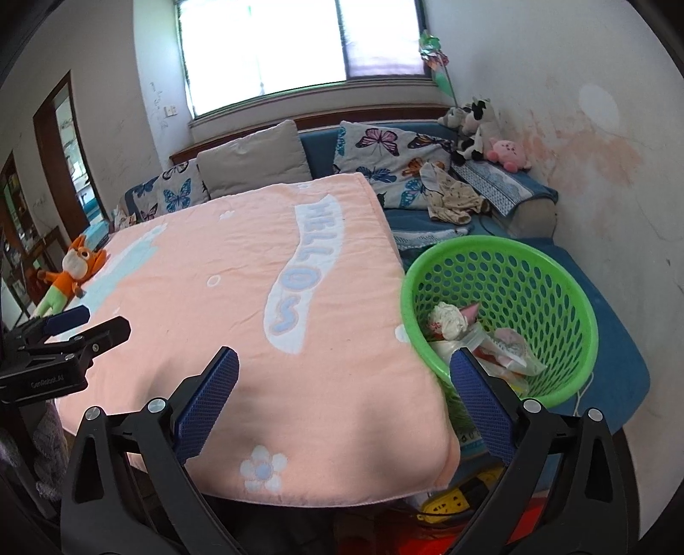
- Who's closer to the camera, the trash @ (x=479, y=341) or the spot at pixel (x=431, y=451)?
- The spot at pixel (x=431, y=451)
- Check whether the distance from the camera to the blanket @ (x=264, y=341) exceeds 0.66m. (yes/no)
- No
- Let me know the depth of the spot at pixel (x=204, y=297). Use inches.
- 13.7in
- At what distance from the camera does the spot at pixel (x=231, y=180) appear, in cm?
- 124.0cm
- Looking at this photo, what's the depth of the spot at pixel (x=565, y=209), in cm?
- 72.4cm
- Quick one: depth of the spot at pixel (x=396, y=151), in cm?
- 117.1cm
